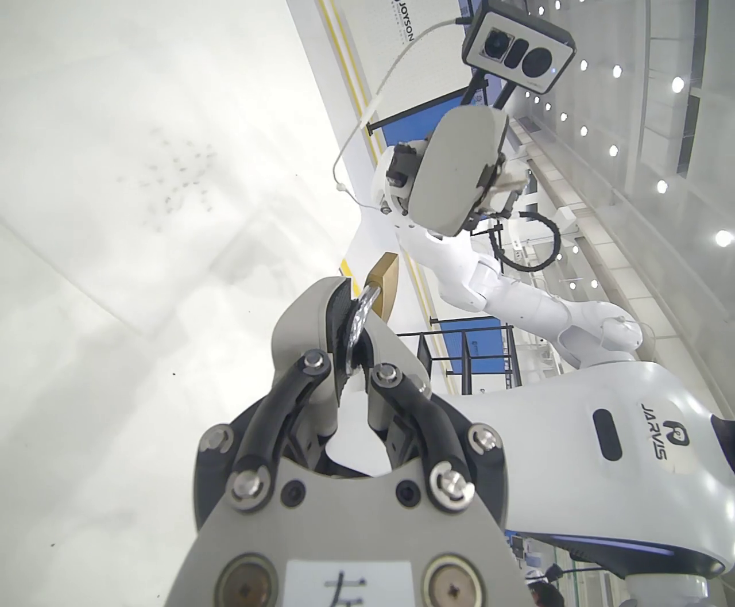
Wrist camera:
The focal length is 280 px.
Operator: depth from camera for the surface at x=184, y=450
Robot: 10.5 inches
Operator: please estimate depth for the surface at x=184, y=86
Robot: 11.4 inches
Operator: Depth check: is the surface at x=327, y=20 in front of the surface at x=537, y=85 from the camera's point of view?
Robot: no
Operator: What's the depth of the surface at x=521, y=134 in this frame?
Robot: 265.3 inches
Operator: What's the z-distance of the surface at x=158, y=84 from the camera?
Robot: 10.3 inches
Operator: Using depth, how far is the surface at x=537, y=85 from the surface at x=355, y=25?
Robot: 122.7 inches
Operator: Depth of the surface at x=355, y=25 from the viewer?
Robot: 89.6 inches
